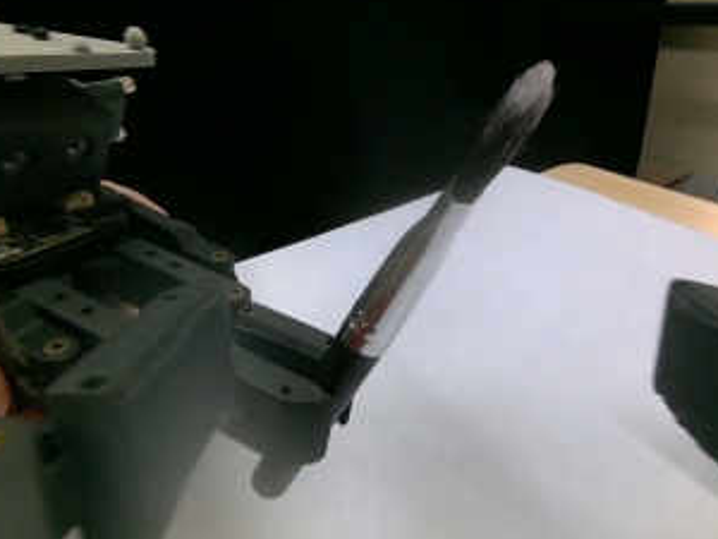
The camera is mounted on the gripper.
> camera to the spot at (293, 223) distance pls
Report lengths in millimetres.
About 878 millimetres
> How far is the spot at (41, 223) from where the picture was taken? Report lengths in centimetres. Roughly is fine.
About 15 centimetres
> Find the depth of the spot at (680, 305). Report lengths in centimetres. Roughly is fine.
About 8 centimetres
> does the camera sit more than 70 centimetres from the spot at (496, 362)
No
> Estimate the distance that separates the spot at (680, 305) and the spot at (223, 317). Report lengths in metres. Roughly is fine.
About 0.08 metres
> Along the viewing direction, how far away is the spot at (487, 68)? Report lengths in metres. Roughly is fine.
About 0.97 metres
